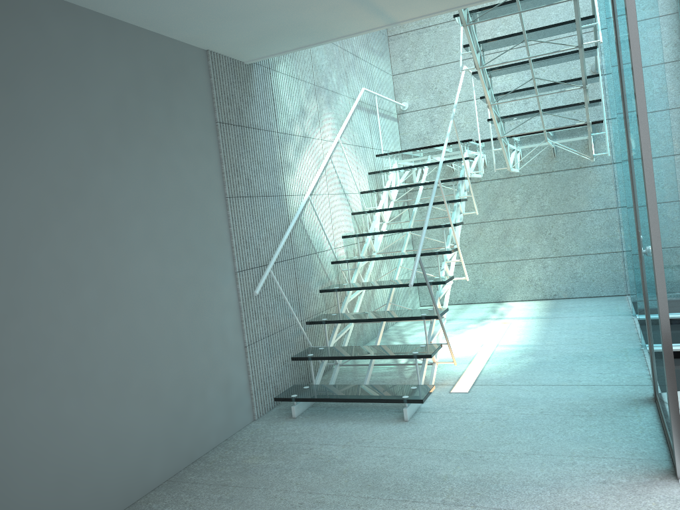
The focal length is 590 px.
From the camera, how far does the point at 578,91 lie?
541 cm

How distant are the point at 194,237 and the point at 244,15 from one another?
42.1 inches

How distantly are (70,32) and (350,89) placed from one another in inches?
116

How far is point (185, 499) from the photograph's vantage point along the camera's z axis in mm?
2326

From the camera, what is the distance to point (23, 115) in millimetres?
2073

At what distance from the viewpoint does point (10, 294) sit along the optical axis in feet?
6.43

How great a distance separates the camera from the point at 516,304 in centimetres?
563

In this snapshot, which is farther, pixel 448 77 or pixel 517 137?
pixel 448 77

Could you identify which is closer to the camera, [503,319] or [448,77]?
[503,319]

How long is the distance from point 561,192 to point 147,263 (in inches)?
166

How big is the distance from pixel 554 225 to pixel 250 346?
3.54 meters

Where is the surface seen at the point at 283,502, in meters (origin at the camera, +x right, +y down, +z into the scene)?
(-0.21, 1.00, 2.20)

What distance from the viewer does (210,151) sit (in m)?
3.07

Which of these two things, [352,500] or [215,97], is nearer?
[352,500]

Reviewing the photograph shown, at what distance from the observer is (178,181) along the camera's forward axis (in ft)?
9.22

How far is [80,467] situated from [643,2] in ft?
12.5

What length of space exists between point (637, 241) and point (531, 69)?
68.1 inches

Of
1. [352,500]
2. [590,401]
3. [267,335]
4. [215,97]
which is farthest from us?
[267,335]

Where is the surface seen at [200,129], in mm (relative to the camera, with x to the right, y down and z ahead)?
(-715, -536, 3009)

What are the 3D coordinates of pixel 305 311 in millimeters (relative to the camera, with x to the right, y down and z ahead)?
(-223, 500, 3842)

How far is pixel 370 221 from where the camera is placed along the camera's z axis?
482cm

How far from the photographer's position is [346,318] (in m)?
3.54

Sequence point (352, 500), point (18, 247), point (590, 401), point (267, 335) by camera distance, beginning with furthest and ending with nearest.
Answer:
point (267, 335)
point (590, 401)
point (352, 500)
point (18, 247)
